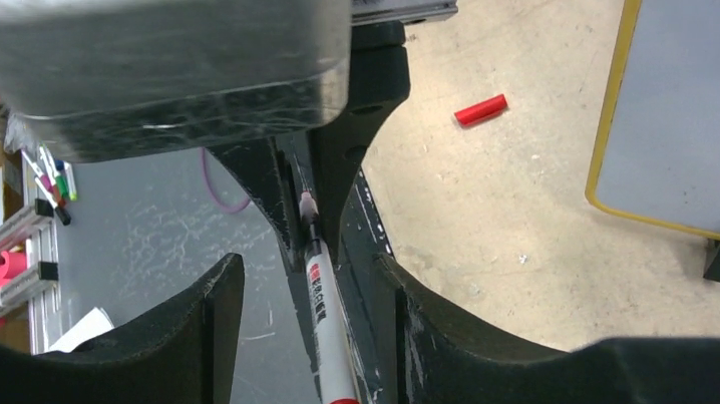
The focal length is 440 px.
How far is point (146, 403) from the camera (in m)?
0.061
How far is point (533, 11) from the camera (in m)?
0.363
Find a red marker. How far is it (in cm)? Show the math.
Location: (485, 110)
Edges: (459, 121), (506, 102)
Size in pixels = √((506 - 459)² + (121 - 102)²) = 51 px
Real size ≈ 4.0 cm
Distance from the camera = focal length × real size / size in pixels = 440 × 4.0 / 51 = 34.5 cm
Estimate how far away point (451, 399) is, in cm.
6.5
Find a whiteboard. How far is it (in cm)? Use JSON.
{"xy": [659, 167], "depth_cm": 24.4}
